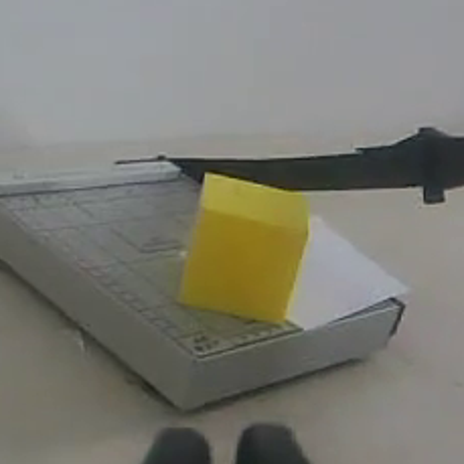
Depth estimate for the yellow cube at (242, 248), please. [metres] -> The distance between the lens and the yellow cube at (242, 248) is 0.535 m.
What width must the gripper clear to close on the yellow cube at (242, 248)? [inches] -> The yellow cube at (242, 248) has a width of 2.4 in.
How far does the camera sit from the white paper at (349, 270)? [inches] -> The white paper at (349, 270) appears at a camera distance of 25.2 in.
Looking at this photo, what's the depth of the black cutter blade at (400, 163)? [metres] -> The black cutter blade at (400, 163) has a depth from the camera of 0.606 m.
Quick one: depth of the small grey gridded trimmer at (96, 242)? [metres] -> The small grey gridded trimmer at (96, 242) sits 0.597 m from the camera.
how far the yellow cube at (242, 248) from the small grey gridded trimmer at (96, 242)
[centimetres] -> A straight line from the yellow cube at (242, 248) to the small grey gridded trimmer at (96, 242) would be 10.7 cm long.
